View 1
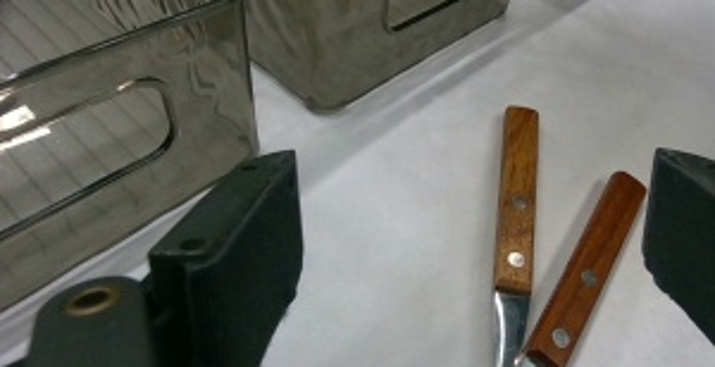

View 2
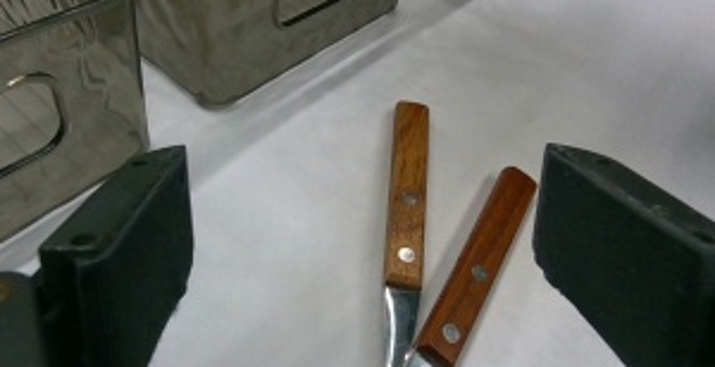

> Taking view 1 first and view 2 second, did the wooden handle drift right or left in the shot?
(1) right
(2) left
(2)
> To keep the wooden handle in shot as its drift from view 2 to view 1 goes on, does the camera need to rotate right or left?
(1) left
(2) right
(2)
